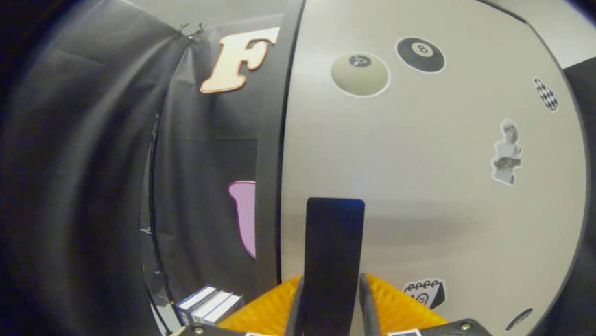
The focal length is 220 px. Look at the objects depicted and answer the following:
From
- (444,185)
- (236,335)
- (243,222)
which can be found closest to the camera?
(236,335)

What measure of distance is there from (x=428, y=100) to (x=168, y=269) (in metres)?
0.909

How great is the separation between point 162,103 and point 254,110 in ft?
1.326

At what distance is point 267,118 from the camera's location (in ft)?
0.523

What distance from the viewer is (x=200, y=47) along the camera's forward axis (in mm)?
740

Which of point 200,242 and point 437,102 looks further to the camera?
point 200,242

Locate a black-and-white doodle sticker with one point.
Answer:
(424, 292)

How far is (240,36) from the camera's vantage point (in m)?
0.696

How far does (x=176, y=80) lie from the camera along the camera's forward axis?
73.0 cm

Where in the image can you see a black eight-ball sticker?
[420, 56]

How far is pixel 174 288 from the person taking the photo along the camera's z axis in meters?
0.644

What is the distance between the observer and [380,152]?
0.149 m

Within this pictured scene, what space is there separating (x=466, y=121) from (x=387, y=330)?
179mm

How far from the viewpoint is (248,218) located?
622mm

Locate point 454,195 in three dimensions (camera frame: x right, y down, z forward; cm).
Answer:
(11.6, 2.2, 13.8)

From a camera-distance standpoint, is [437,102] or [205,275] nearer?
[437,102]

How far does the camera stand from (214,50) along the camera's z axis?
717 mm

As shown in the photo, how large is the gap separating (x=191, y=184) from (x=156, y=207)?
179 millimetres

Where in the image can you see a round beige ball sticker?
(360,74)

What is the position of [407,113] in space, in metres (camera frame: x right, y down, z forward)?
(0.080, -0.049, 0.150)
